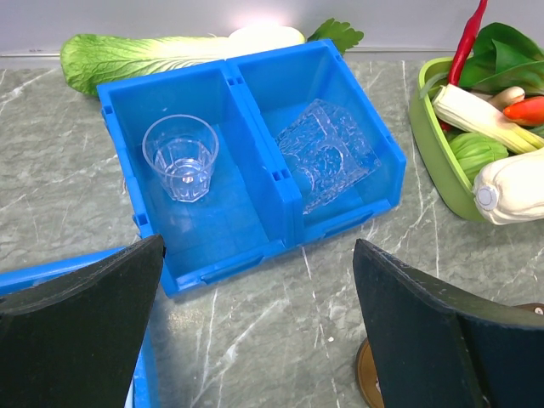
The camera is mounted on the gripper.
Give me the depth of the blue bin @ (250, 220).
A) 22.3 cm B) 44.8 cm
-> B) 44.8 cm
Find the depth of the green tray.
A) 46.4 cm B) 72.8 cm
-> A) 46.4 cm
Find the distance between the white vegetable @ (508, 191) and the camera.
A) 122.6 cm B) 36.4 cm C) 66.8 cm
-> B) 36.4 cm
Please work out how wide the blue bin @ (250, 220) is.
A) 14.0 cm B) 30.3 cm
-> B) 30.3 cm
